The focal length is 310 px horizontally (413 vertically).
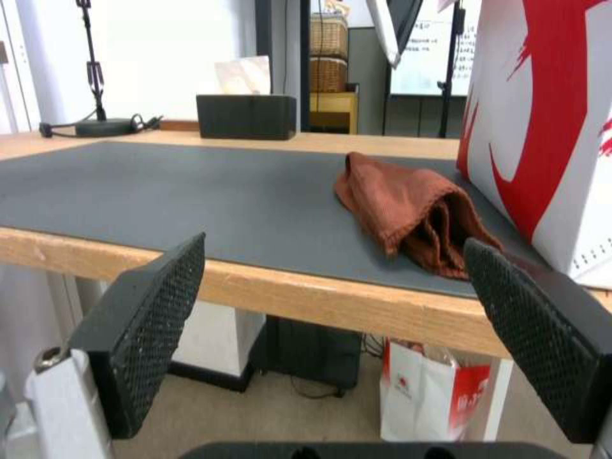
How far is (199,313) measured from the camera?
1170 mm

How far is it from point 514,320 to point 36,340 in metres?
1.397

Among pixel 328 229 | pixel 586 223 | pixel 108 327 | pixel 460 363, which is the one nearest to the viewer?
pixel 108 327

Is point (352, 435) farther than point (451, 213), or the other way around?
point (352, 435)

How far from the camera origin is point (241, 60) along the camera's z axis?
2.416ft

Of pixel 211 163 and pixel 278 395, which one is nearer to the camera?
pixel 211 163

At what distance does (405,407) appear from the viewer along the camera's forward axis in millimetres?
1013

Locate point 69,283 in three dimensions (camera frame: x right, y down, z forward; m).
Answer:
(-0.833, 0.137, 1.078)

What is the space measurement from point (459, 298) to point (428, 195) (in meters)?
0.066

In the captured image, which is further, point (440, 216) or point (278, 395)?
point (278, 395)

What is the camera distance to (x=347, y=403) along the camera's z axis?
3.690 ft

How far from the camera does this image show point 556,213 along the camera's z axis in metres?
0.241

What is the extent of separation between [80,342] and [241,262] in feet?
0.691

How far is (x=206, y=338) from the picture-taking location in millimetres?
1192

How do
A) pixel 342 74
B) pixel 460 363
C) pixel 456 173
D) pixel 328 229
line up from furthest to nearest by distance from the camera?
pixel 342 74 > pixel 460 363 > pixel 456 173 > pixel 328 229

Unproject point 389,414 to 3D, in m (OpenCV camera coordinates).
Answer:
(0.279, 0.467, 1.055)

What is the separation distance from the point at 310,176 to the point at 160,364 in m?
0.425

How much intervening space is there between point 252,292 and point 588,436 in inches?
9.07

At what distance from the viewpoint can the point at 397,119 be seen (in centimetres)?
241.6

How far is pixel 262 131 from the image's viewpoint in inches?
29.52

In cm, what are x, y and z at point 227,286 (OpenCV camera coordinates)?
(-7.2, 3.7, 27.7)

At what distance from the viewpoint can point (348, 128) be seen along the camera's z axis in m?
2.304

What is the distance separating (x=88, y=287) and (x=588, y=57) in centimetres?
141.4
